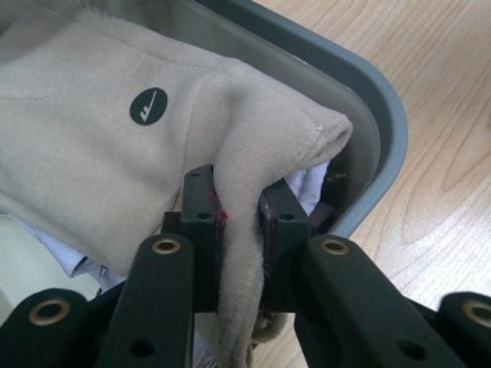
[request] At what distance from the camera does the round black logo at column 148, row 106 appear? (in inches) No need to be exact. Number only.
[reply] 6
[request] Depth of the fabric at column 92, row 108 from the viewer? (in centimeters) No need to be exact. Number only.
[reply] 15
